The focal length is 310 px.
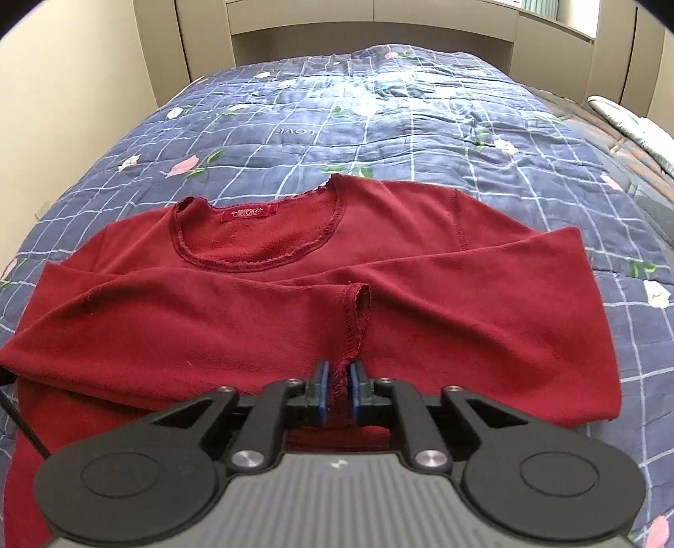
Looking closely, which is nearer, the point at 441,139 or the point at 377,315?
the point at 377,315

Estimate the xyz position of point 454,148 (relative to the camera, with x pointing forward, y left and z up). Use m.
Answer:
(0.333, -0.138, 0.177)

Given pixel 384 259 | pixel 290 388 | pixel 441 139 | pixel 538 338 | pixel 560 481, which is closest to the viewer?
pixel 560 481

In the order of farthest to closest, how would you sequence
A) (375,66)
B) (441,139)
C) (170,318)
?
(375,66)
(441,139)
(170,318)

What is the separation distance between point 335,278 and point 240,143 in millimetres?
304

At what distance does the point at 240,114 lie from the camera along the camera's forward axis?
1.560ft

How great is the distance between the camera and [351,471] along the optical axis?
5.4 cm

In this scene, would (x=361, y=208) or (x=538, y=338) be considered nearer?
(x=538, y=338)

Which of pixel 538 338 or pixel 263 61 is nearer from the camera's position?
pixel 538 338

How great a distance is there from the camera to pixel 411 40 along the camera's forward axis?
1199mm

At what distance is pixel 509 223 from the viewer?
0.234 metres

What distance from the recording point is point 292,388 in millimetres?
94

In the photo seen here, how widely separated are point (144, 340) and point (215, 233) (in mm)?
128

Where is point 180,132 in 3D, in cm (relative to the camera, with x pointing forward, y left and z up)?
(45.4, 29.1, 29.2)

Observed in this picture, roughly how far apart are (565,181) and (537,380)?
0.297 m

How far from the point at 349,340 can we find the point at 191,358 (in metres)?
0.096

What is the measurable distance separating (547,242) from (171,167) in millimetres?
446

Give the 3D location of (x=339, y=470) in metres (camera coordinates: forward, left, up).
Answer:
(0.054, 0.000, -0.035)

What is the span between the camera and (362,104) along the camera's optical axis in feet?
1.544

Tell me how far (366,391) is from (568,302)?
15.2cm

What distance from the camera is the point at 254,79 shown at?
2.177ft

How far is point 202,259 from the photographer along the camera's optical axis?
239mm

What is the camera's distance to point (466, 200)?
0.246m
